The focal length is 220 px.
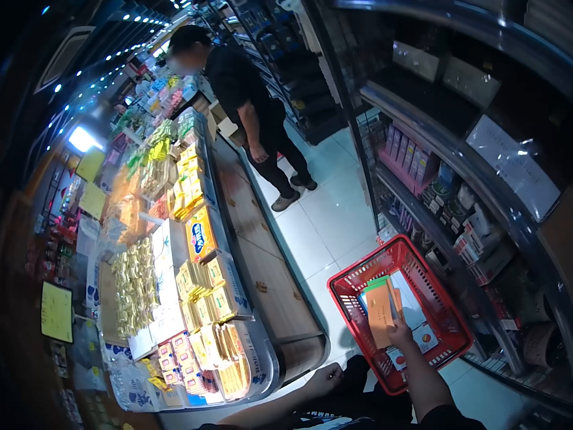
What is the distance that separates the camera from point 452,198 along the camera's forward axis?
43.8 cm

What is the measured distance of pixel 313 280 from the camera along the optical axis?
1440 mm

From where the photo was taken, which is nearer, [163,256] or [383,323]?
[383,323]

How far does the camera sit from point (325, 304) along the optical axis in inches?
52.51

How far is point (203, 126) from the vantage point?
1665mm

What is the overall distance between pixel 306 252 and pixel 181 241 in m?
0.924

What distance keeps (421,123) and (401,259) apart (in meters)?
0.571

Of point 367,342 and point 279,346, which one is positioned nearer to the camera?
point 367,342

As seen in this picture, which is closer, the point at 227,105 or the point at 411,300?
the point at 411,300

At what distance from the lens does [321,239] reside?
160.9 centimetres

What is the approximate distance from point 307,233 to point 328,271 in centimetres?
34.7

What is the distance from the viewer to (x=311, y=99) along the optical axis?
1.678 metres

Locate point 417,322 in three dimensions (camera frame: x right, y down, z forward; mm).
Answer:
(495, 418, 663)

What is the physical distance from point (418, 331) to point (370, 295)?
0.802 ft

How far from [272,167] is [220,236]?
63.7cm

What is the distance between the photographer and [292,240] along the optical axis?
1.683 m

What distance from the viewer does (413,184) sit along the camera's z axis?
571 mm

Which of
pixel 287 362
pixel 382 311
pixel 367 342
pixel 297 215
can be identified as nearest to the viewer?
pixel 367 342

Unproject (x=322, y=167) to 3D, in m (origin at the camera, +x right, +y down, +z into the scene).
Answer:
(0.299, -0.404, 1.828)

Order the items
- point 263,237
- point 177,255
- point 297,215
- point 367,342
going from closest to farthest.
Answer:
point 367,342, point 177,255, point 263,237, point 297,215

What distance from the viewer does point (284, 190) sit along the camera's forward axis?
63.56 inches

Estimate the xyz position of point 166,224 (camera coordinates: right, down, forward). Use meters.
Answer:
(-0.582, 0.044, 0.953)

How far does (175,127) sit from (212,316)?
161.9cm
